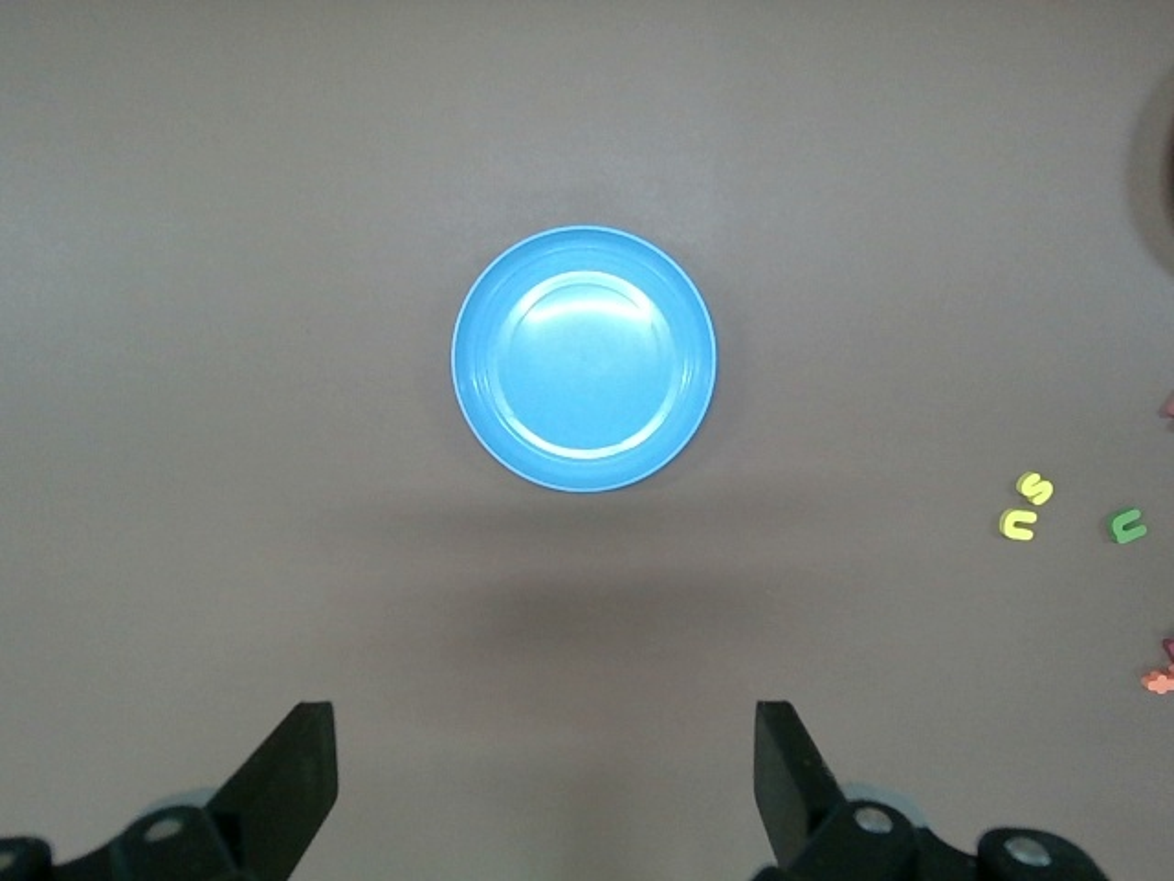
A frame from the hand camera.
- What's the minimum gripper opening that fits around the blue plate located at <584, 347>?
A: 0.127 metres
B: 0.196 metres
C: 0.302 metres
D: 0.465 metres
- B
- How far away does the blue plate located at <584, 347> sit from the point where this was shot?
A: 0.243 metres
B: 0.364 metres
C: 0.545 metres
- C
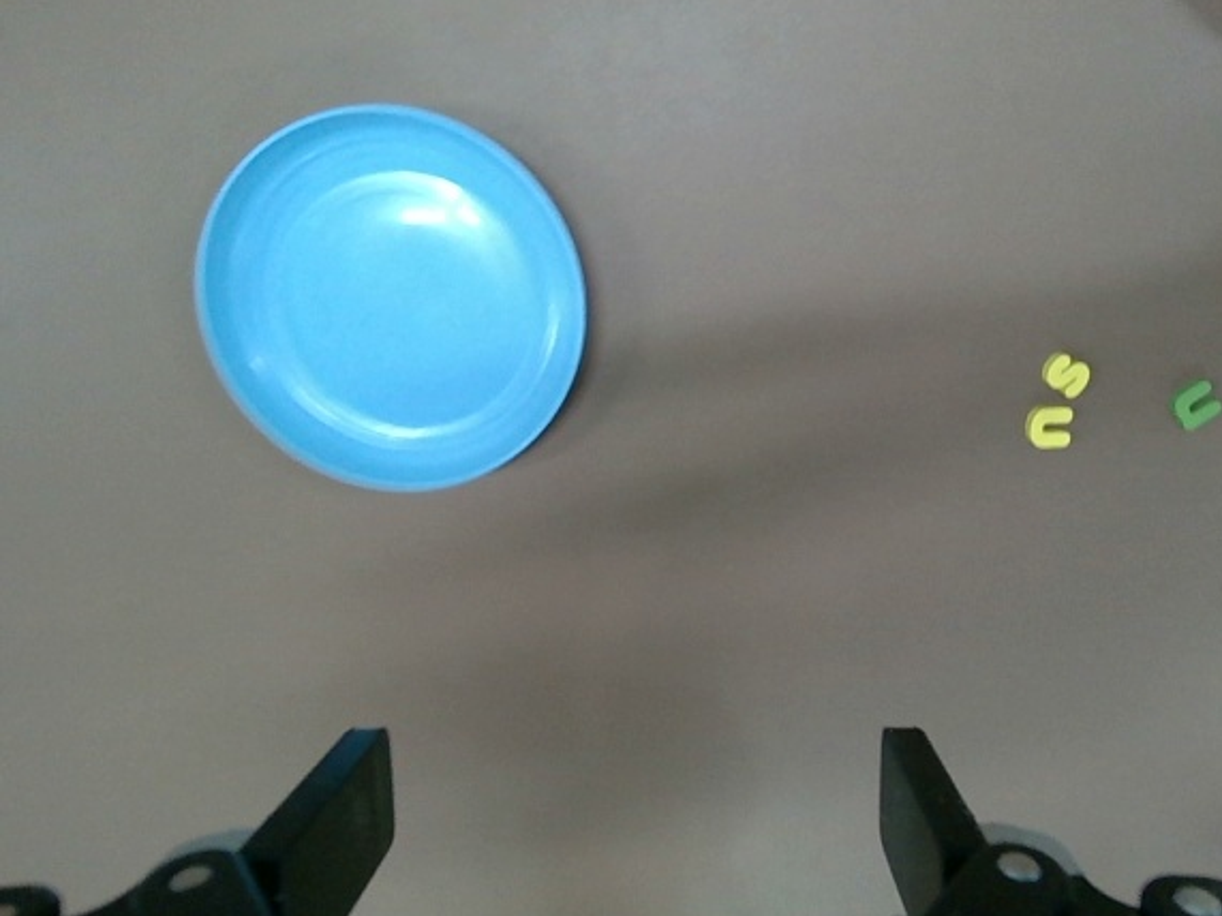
- How far away does the blue plate located at <392, 283> sit from the point where this was shot?
A: 0.288 metres
B: 0.440 metres
- B
